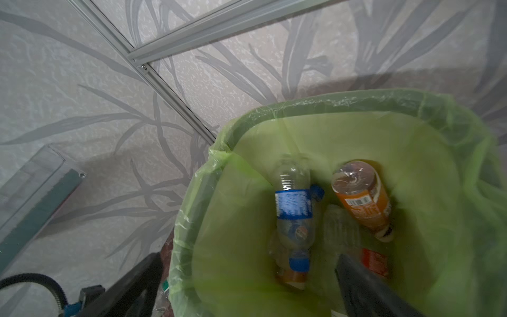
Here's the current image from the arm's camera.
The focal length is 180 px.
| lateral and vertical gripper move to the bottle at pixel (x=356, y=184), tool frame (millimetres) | right: 154 and down: 52 |
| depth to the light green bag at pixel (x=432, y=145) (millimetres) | 159 |
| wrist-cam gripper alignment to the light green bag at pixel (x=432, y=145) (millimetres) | right: 167 and up: 27 |
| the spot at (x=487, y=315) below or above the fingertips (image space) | below |
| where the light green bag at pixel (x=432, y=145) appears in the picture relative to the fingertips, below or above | above |
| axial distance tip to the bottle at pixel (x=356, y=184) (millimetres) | 143 |
